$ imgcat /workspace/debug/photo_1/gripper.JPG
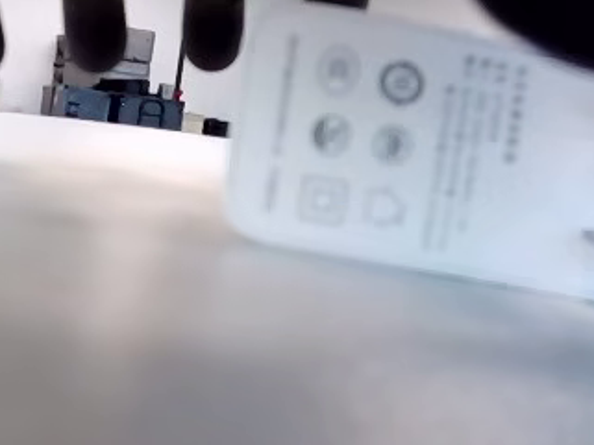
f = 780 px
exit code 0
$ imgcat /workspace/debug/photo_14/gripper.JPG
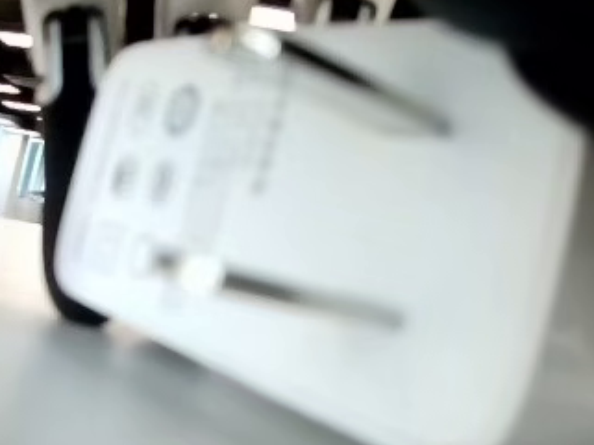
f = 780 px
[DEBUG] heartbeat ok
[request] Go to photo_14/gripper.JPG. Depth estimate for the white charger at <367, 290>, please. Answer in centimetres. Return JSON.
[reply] {"value_cm": 5.6}
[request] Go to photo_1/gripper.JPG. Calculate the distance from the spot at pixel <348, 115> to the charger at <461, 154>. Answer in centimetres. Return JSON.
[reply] {"value_cm": 1.4}
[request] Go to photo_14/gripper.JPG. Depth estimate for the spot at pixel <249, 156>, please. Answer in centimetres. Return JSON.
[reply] {"value_cm": 6.6}
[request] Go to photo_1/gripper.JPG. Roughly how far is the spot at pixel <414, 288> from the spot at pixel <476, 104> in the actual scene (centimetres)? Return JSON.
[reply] {"value_cm": 2.3}
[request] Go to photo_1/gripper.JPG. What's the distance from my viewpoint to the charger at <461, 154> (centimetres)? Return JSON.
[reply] {"value_cm": 9.0}
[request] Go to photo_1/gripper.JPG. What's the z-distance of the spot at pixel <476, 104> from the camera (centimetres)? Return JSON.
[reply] {"value_cm": 8.9}
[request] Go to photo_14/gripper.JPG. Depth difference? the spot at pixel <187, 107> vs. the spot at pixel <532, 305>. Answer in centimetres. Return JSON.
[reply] {"value_cm": 2.4}
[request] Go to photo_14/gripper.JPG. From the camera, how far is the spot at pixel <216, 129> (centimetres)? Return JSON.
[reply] {"value_cm": 6.9}
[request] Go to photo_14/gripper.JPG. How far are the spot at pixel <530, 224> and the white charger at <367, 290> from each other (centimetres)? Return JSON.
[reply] {"value_cm": 1.3}
